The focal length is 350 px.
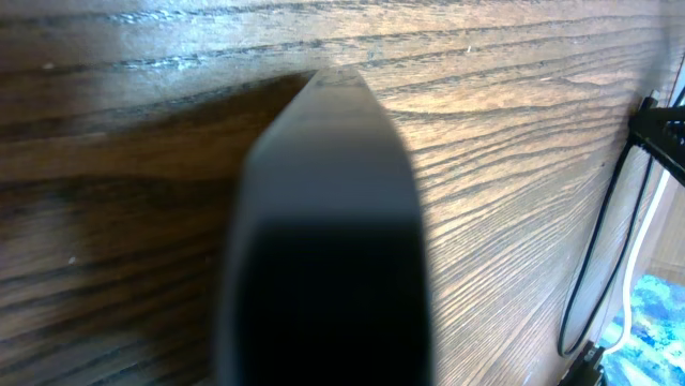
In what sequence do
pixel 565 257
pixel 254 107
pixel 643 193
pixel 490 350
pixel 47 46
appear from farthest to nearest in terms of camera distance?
pixel 643 193
pixel 565 257
pixel 490 350
pixel 254 107
pixel 47 46

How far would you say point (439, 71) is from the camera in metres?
0.108

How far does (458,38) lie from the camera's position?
0.109m

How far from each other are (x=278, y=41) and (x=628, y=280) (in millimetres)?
623

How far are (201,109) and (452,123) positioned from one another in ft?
0.277

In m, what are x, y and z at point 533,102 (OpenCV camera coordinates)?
(0.086, -0.041, 0.156)

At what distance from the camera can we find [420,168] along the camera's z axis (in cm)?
11.5

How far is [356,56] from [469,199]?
0.274 ft

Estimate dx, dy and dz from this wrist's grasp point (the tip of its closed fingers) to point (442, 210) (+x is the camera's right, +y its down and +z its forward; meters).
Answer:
(0.039, -0.027, 0.037)

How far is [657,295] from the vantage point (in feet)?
2.468

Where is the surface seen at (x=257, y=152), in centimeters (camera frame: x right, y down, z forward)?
(-1.9, -0.9, 7.5)

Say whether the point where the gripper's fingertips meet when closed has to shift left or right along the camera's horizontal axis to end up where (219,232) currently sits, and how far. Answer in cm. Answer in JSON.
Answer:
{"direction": "left", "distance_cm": 2.6}

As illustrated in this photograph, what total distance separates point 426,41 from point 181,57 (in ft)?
0.225

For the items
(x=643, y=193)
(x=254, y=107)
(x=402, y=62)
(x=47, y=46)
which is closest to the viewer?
(x=47, y=46)

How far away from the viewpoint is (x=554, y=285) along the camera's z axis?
27.4 centimetres

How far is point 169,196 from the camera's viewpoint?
67 mm

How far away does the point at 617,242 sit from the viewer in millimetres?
397

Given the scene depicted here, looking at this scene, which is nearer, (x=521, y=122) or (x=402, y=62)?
(x=402, y=62)

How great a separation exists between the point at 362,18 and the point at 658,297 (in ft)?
3.259

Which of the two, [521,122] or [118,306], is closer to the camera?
[118,306]

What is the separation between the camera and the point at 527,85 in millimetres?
148

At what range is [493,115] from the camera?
0.450ft

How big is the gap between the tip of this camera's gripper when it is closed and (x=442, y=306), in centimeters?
7.7

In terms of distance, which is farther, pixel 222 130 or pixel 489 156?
pixel 489 156

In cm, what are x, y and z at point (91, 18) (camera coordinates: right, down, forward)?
(-3.8, -2.7, 5.2)

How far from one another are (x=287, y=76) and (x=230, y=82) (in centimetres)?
1.3

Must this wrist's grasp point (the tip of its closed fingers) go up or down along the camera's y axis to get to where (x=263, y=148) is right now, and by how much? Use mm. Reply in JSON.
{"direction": "up", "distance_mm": 43}
